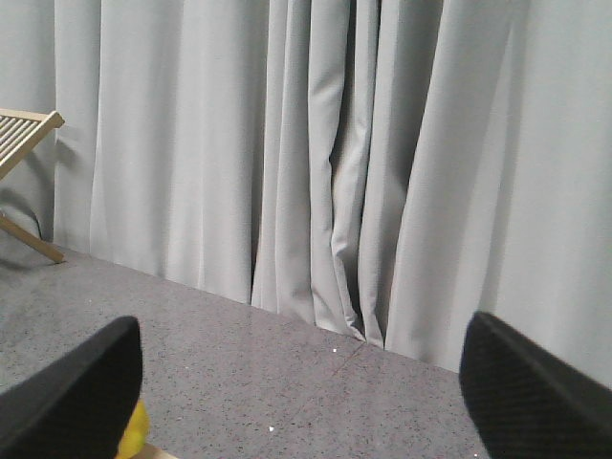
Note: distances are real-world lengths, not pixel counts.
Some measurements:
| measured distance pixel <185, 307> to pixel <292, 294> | 0.170m |
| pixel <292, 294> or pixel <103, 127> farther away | Pixel <103, 127> |
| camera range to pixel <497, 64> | 0.565m |
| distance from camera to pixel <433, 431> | 0.488m |
